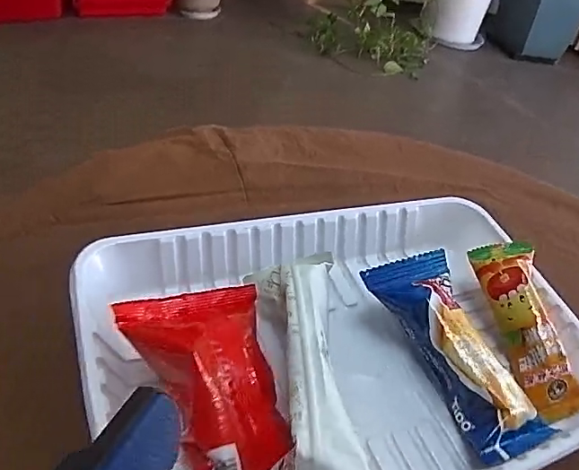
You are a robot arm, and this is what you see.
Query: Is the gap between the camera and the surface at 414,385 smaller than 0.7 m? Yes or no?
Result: yes
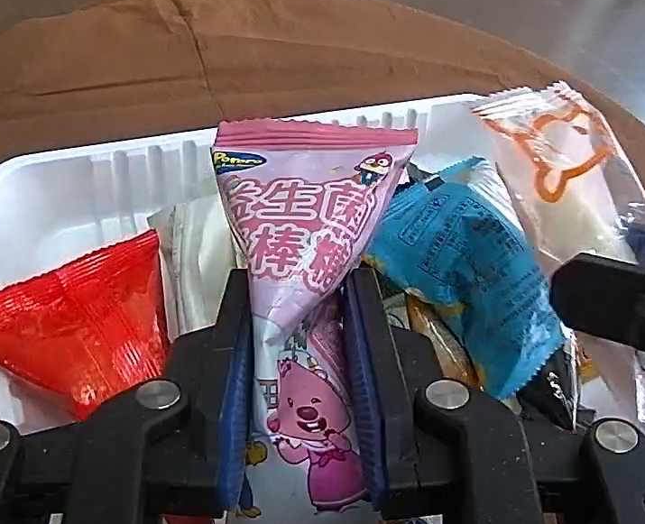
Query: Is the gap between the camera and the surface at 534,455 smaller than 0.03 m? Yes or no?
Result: no
